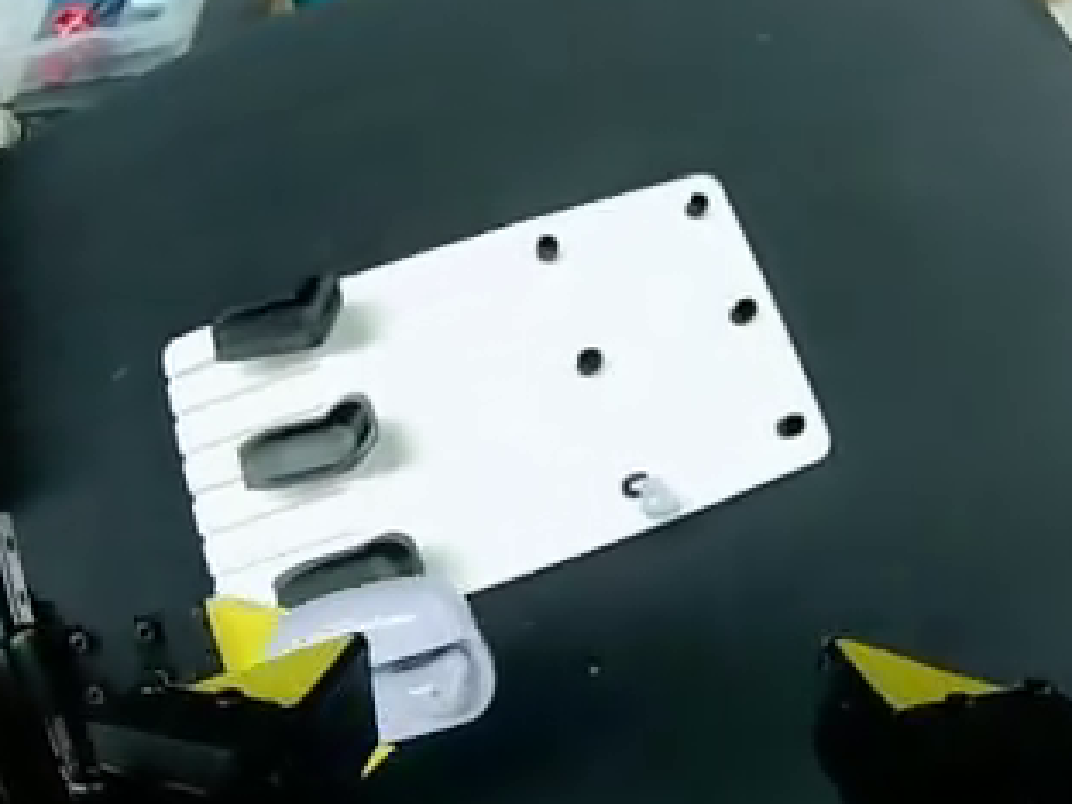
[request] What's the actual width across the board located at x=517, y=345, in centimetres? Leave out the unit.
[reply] 15.9
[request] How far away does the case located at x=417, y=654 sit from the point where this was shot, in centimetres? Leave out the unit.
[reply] 15.5
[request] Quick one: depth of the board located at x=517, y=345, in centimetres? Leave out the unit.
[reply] 33.8
